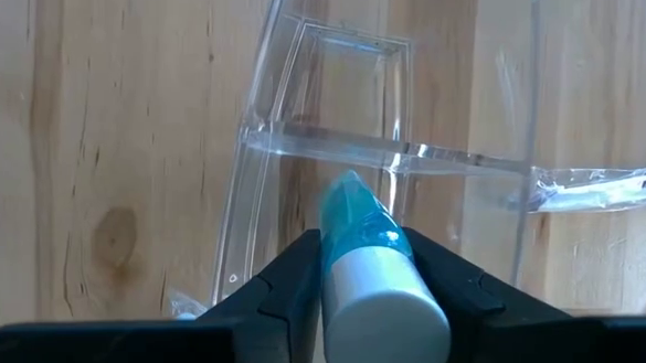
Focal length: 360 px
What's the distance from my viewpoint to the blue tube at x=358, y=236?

8.7 cm.

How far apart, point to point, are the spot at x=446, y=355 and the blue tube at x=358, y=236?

3.2 cm.

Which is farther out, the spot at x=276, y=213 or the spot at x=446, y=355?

The spot at x=276, y=213.

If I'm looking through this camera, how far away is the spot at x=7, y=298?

14.3 cm.

